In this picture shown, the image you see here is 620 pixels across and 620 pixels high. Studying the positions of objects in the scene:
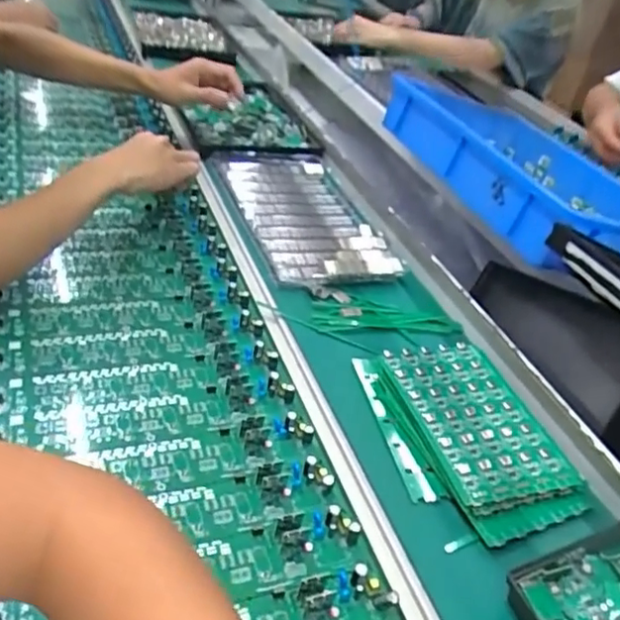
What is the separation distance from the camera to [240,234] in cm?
77.9

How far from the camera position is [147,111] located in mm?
1064

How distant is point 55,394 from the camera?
525mm

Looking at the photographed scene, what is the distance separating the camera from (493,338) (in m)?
0.613

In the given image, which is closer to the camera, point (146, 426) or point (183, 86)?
point (146, 426)

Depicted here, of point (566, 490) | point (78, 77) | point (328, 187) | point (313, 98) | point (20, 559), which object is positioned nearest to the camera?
point (20, 559)

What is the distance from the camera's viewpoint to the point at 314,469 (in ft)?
1.603

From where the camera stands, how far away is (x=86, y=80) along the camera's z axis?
3.236ft

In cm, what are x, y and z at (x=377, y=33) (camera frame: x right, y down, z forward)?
(18.0, -73.3, 165.6)

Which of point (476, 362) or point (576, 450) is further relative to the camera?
point (476, 362)

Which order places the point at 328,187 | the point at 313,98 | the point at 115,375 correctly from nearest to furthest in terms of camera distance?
the point at 115,375
the point at 328,187
the point at 313,98

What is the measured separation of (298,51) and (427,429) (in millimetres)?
1265

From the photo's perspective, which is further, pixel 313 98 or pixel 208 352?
pixel 313 98

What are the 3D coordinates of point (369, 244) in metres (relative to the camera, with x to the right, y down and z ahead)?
(0.073, -0.080, 0.760)

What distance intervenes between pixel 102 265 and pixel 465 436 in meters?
0.421

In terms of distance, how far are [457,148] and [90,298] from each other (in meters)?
0.514

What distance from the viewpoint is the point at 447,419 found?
0.532 m

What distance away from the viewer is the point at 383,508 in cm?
48.3

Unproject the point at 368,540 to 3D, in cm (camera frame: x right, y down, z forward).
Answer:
(4.3, 16.7, 45.5)

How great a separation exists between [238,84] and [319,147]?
0.514ft

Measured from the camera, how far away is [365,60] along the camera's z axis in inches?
49.43

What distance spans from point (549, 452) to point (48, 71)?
93.1 centimetres

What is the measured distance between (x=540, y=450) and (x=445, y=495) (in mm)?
96
